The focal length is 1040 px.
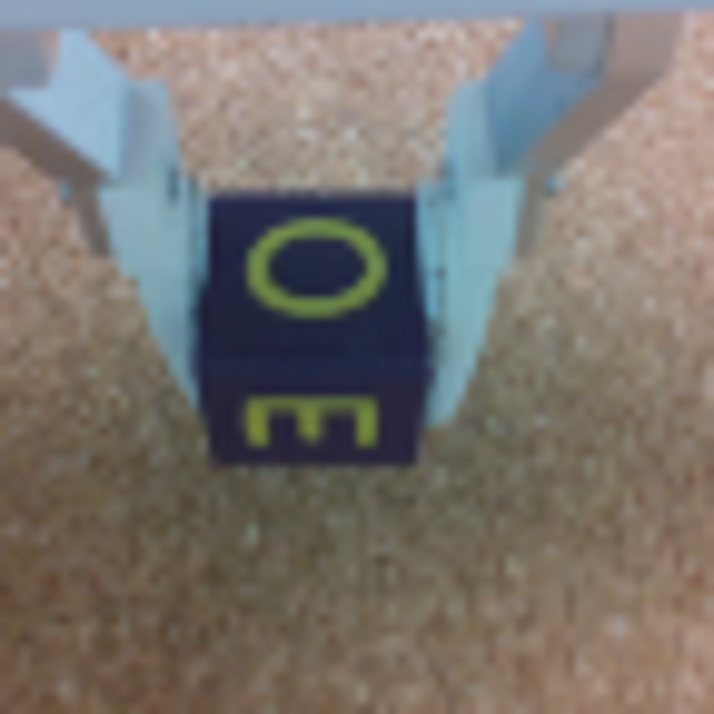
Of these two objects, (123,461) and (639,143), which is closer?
(123,461)

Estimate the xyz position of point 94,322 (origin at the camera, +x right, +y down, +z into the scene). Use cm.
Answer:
(-5.7, -0.8, 22.7)

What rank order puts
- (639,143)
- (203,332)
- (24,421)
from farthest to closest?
(639,143) → (24,421) → (203,332)

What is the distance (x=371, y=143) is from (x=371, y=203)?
0.262 feet

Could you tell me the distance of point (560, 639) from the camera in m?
0.200

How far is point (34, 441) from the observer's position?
21.3 cm

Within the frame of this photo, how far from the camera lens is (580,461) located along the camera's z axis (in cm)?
21.7

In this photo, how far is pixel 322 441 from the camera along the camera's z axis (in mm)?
183

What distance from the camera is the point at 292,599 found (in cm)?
20.1

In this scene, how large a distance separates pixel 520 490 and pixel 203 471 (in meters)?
0.065

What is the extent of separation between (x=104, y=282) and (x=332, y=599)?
0.087 metres

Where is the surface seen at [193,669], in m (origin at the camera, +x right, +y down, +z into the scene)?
(-0.030, 0.058, 0.194)

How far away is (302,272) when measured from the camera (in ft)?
0.560

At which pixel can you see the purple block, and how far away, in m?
(342, 342), 0.165 m

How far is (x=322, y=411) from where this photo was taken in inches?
6.84

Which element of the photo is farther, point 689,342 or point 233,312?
point 689,342

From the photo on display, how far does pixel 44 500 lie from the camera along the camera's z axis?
8.17 inches

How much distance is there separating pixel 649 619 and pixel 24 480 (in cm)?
12.6
